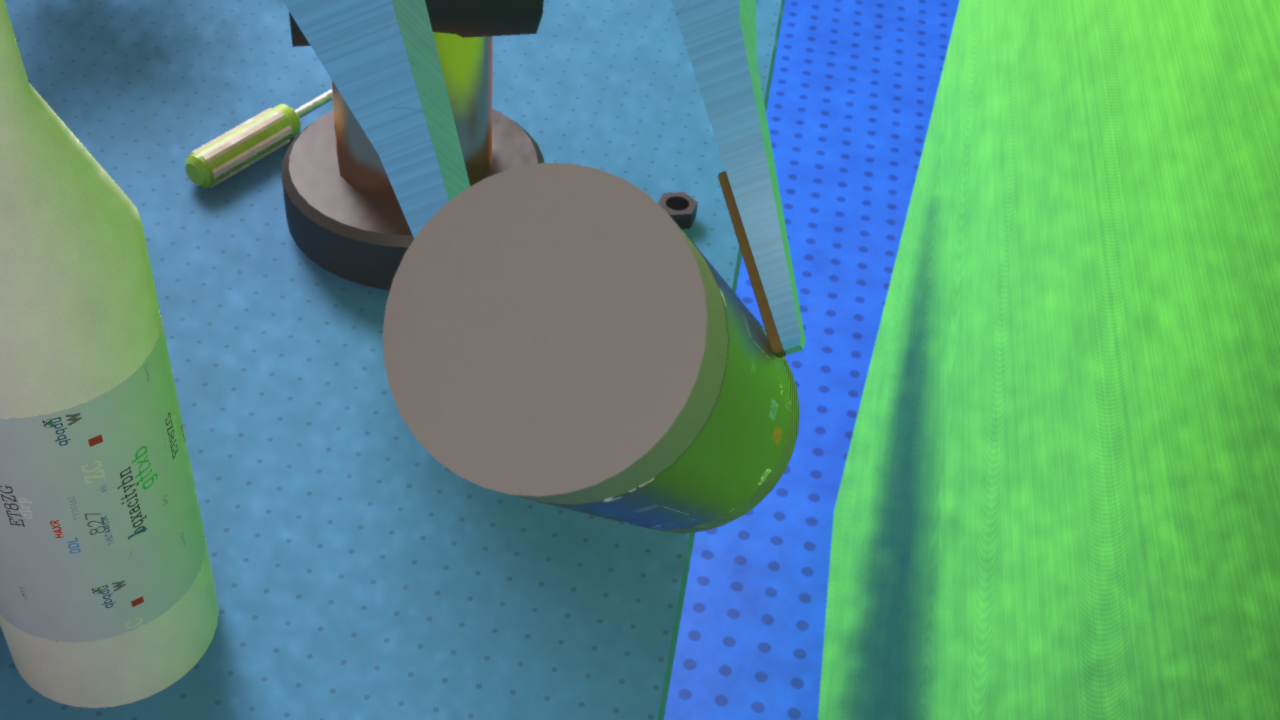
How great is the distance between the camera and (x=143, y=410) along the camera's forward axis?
45.8 centimetres

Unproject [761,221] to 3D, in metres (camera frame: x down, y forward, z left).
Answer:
(-0.024, 0.250, -0.021)

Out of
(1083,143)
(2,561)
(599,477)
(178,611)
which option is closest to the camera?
(599,477)

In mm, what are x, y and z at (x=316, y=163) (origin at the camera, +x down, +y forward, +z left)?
(-98, 726, 162)

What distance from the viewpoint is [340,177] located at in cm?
71.9

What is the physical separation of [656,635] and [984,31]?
536 millimetres

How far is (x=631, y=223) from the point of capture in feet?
0.631

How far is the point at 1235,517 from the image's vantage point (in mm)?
352

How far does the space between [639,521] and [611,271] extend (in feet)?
0.201

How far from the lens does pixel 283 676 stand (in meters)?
0.546

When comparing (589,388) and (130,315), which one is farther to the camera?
(130,315)

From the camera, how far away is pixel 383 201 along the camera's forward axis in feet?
2.319

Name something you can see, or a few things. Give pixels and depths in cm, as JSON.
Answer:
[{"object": "screwdriver", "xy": [247, 143], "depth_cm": 76.6}]

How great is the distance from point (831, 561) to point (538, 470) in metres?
1.282

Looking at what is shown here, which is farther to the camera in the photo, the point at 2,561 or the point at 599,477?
the point at 2,561

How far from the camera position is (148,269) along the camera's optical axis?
0.447 metres

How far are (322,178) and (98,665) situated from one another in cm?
28.6

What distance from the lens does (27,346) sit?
0.413m
